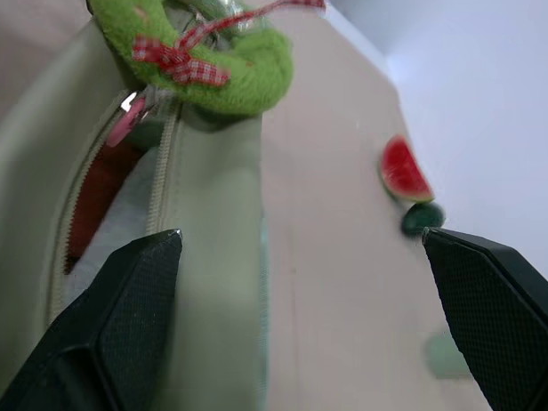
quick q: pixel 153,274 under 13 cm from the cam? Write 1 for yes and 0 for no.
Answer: 1
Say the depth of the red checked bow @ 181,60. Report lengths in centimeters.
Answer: 11 cm
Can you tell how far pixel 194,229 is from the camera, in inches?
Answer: 4 in
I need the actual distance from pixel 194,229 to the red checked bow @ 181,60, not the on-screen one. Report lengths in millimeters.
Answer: 54 mm
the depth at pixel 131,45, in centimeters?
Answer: 11 cm
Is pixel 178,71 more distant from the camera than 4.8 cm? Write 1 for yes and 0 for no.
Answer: 1
